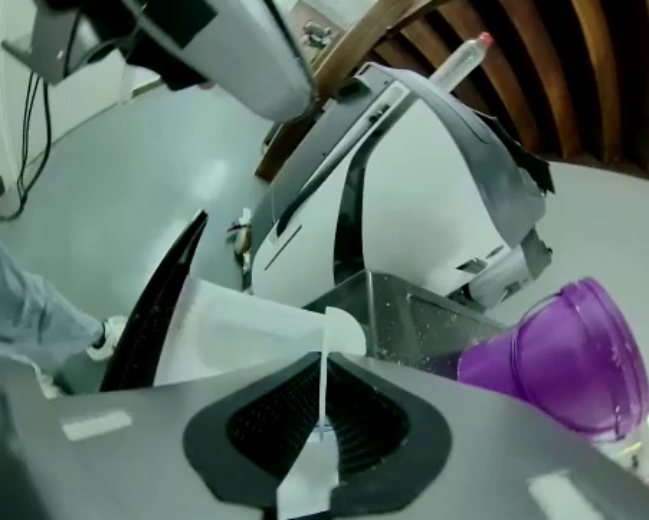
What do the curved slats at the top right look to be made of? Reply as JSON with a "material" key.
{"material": "wood"}
From the camera's viewpoint, is the surface at (192, 127) closer in than the point near (426, 319)? Reply YES or NO.
NO
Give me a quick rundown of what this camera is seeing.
Wide-angle view of a room with a smooth pale floor and a large white and grey machine in the middle. A purple bucket and a dark grey bin sit near it, and curved brown wooden slats run along the top right. A person's leg in light blue trousers shows at the left, with the gripper in the foreground.
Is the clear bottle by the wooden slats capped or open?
Capped, with a red cap
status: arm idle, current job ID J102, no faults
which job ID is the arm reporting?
J102
